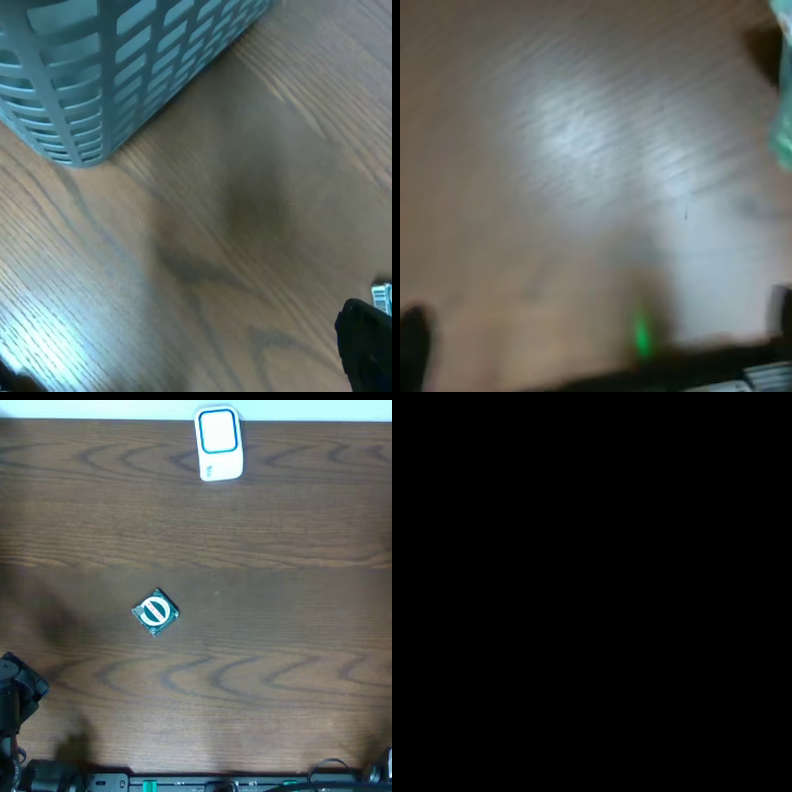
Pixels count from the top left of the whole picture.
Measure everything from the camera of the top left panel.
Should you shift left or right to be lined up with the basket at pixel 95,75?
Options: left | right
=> left
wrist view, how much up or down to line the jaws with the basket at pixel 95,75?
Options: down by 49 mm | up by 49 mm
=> up by 49 mm
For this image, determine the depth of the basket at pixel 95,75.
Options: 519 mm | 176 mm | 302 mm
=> 176 mm
